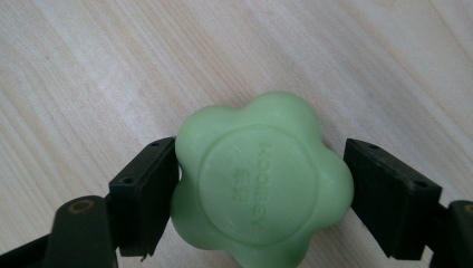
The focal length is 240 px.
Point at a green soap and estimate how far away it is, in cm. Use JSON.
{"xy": [263, 191], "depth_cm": 7.0}
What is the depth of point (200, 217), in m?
0.075
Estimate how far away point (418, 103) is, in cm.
10.8
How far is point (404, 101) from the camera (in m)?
0.109
